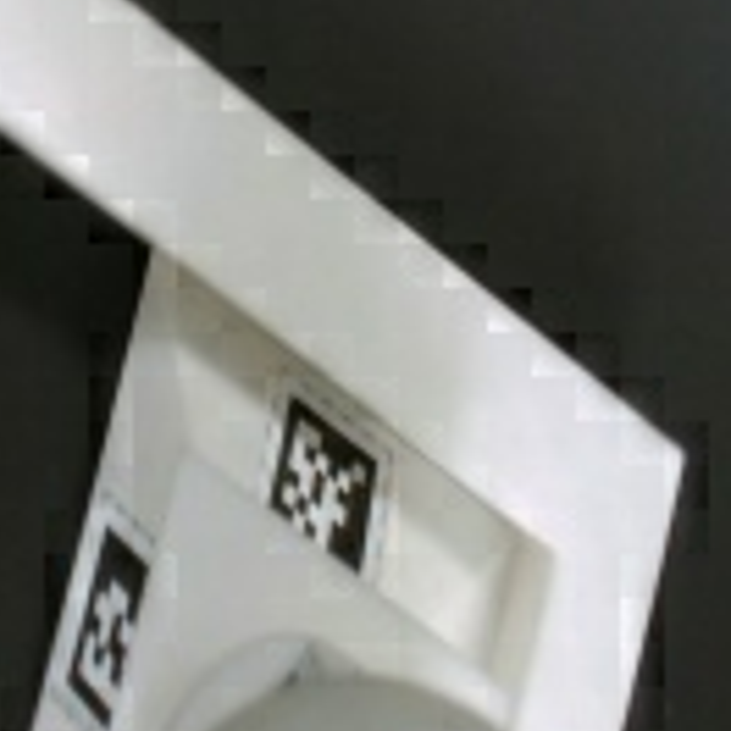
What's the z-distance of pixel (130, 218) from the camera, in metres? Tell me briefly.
Approximately 0.157 m.

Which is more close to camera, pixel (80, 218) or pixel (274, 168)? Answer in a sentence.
Pixel (274, 168) is closer.

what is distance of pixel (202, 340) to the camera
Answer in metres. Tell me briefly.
Close to 0.173 m.

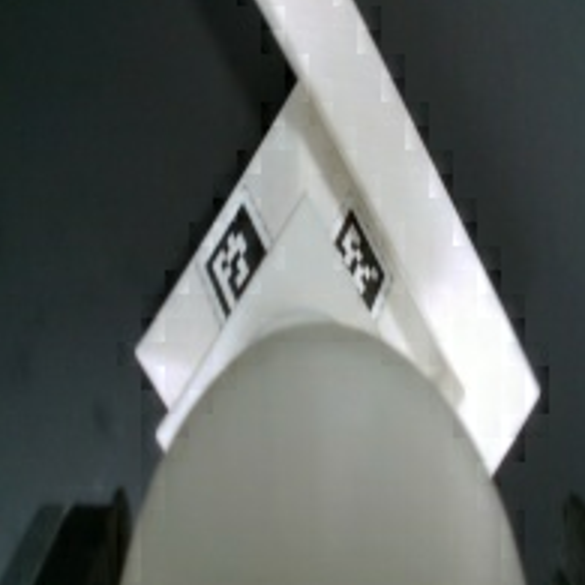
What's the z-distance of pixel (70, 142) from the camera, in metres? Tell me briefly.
Approximately 0.184 m.

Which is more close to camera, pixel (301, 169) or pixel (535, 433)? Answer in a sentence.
Pixel (301, 169) is closer.

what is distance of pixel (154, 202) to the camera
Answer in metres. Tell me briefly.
Close to 0.187 m.

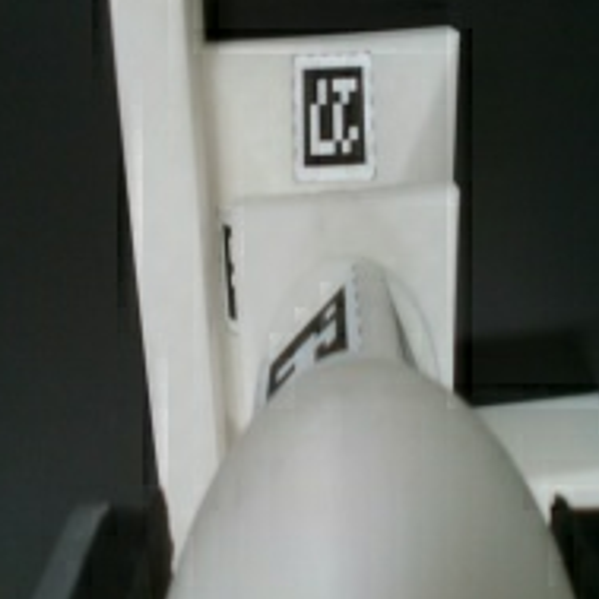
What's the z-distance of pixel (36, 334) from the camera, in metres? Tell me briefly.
Approximately 0.197 m.

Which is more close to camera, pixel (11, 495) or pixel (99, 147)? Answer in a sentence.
Pixel (99, 147) is closer.

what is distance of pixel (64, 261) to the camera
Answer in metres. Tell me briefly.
Close to 0.191 m.

